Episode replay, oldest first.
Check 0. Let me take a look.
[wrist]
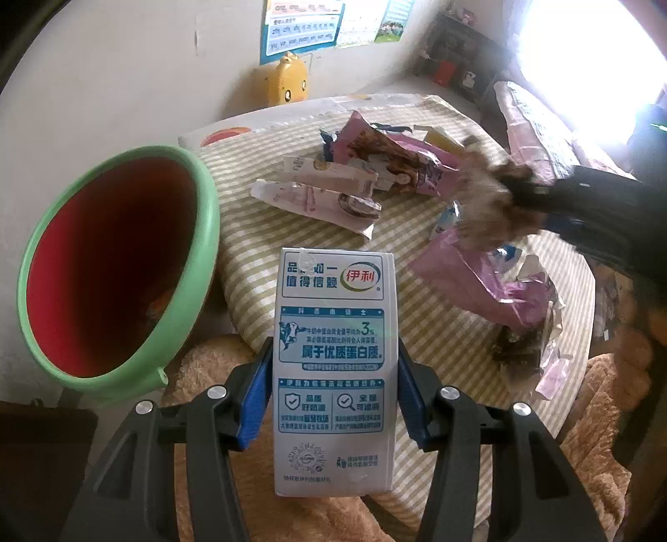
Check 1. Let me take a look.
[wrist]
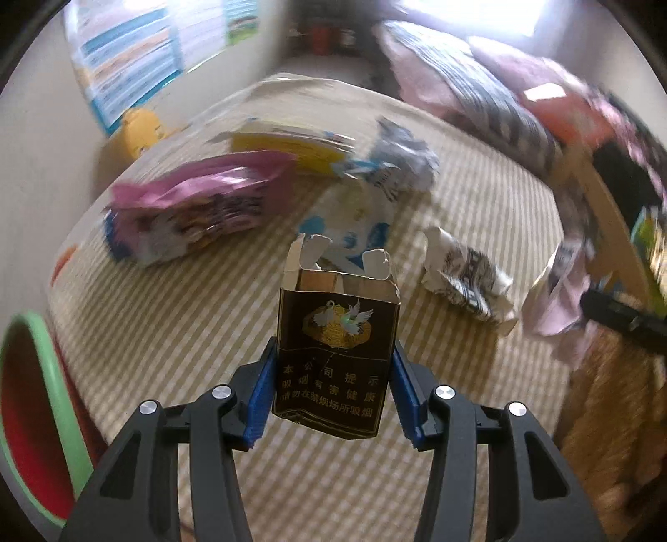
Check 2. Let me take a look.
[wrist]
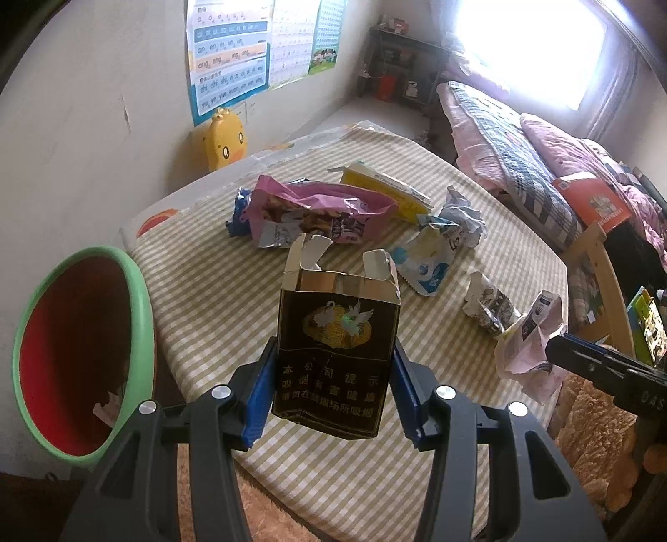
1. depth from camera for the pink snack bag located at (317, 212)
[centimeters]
23.5 cm
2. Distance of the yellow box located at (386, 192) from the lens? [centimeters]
29.1 cm
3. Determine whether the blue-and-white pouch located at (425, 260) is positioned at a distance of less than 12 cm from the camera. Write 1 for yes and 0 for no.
0
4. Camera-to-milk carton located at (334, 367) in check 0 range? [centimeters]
9.5 cm
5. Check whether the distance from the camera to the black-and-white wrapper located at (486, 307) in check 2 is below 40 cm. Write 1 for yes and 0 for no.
1
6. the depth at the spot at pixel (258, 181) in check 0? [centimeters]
20.0 cm
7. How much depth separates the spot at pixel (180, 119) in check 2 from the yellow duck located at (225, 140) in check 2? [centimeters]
11.6 cm
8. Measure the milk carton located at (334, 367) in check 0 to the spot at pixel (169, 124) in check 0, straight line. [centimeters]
57.3 cm
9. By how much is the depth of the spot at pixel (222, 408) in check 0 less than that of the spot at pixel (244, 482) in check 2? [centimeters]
7.0 cm
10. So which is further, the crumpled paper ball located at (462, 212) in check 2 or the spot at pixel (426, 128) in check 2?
the spot at pixel (426, 128) in check 2
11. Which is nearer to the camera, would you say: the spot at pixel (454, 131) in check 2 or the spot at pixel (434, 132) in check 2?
the spot at pixel (454, 131) in check 2
